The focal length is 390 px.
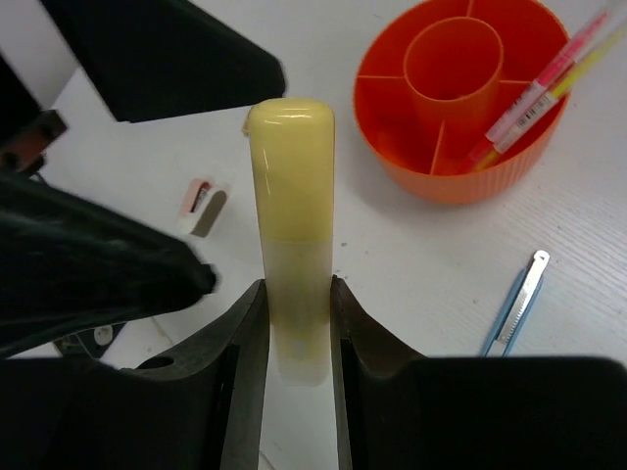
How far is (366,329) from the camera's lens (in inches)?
3.67

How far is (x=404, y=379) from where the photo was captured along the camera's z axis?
39 mm

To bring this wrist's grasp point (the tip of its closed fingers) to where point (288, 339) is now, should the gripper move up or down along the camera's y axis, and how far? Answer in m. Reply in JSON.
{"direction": "down", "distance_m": 0.020}

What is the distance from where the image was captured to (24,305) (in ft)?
0.250

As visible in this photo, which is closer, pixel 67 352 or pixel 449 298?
pixel 449 298

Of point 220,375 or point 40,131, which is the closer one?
point 220,375

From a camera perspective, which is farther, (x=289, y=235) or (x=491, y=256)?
(x=491, y=256)

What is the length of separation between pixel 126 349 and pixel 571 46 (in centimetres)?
49.8

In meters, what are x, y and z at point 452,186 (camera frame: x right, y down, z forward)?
(0.097, -0.037, 0.275)

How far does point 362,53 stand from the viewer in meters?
0.412

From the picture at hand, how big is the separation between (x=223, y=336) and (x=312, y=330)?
0.060 m

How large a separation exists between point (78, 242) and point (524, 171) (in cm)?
30.4

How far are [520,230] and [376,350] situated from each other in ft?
0.954

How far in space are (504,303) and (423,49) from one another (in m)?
0.207

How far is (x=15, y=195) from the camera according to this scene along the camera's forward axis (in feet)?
0.202

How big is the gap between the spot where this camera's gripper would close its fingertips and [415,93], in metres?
0.173

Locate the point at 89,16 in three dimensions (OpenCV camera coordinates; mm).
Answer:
(-77, -76, 131)

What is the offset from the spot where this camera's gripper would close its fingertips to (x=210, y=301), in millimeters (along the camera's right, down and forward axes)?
(-110, 50, 275)

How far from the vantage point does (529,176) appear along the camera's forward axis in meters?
0.327

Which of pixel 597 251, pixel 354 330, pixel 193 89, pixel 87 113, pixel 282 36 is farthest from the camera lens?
pixel 87 113

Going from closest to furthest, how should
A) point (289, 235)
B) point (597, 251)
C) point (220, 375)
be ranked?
point (220, 375)
point (289, 235)
point (597, 251)

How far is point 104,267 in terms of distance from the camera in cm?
6.8

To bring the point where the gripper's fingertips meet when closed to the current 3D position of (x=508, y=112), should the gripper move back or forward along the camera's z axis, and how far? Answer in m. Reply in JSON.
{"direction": "forward", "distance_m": 0.112}

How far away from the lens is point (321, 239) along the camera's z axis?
0.122 m

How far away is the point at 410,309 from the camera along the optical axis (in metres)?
0.343

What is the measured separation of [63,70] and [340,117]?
0.495m

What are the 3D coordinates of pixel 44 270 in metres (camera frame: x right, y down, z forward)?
(-0.049, 0.006, 0.069)
